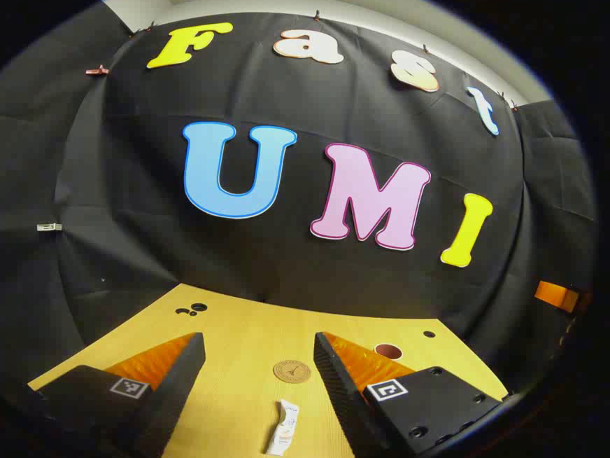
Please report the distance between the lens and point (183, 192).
58.6 cm.

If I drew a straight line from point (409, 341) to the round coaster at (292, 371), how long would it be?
45.3 cm.

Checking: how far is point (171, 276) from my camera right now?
66.3 cm.

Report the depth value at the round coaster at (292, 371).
42.4 cm.

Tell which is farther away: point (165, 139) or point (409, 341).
Point (409, 341).

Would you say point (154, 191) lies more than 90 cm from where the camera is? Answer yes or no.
No.

